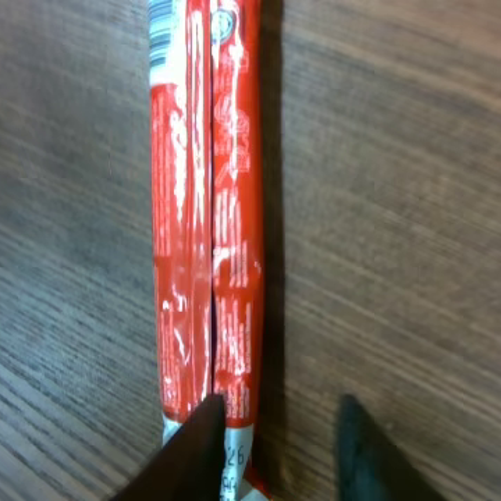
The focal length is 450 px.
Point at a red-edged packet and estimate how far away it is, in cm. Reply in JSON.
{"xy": [203, 29], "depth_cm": 10.4}
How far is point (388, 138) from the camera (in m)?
0.11
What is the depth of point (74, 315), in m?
0.13
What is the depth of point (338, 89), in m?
0.11
